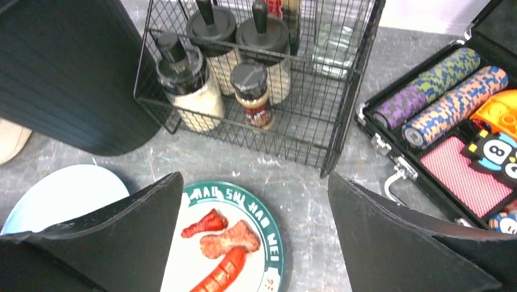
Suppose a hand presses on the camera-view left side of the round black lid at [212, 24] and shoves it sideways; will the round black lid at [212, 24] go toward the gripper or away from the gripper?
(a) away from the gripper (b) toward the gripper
b
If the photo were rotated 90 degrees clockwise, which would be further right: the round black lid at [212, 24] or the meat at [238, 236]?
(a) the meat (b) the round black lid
b
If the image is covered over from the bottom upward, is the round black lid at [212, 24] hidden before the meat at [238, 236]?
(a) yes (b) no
b
